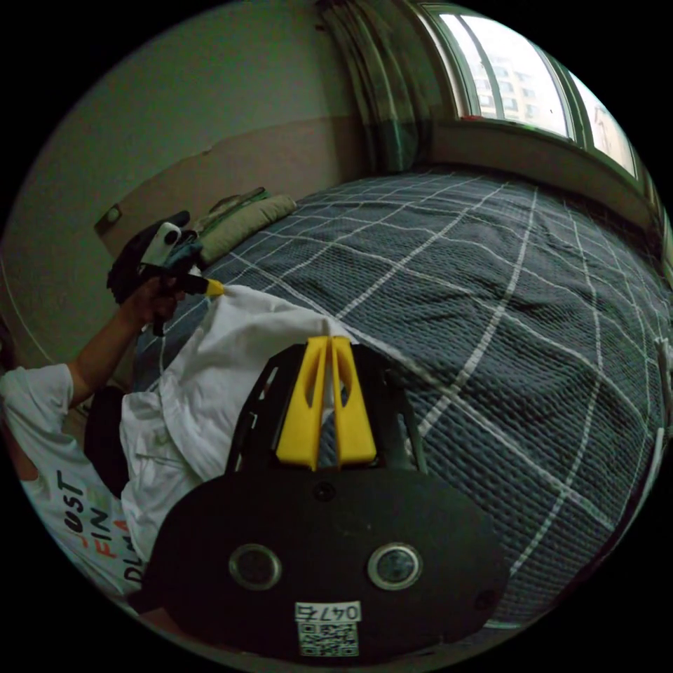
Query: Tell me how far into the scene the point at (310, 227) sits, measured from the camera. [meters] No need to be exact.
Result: 0.74
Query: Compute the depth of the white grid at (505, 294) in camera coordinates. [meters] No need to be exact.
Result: 0.29
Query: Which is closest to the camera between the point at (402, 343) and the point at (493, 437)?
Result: point at (493, 437)
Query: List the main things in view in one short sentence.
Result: In view are a bed with a dark cover, a white cloth, two grippers with yellow tips, a person's arm, a curtain and a window.
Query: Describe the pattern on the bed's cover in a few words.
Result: white grid lines on dark grey-blue
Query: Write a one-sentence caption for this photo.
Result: A person uses hand-held grippers with yellow tips to handle a white cloth on a bed.
